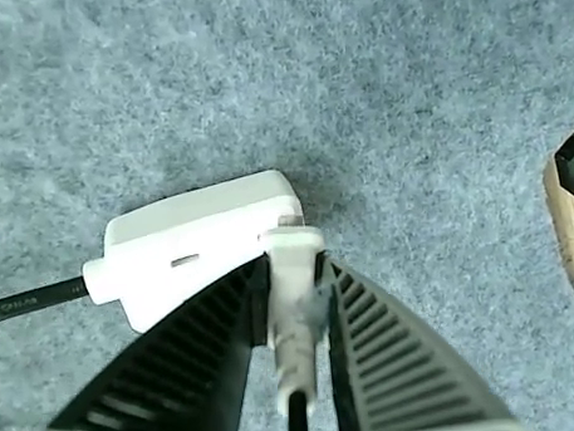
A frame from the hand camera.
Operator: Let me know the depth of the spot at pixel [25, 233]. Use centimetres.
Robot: Approximately 14.8 centimetres.
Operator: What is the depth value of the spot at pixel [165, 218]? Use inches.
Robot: About 5.6 inches from the camera.
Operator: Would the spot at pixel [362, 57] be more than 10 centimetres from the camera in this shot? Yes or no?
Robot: Yes.
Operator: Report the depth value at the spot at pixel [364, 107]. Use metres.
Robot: That's 0.149 metres.
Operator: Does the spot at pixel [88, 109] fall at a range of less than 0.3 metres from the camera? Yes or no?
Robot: Yes.
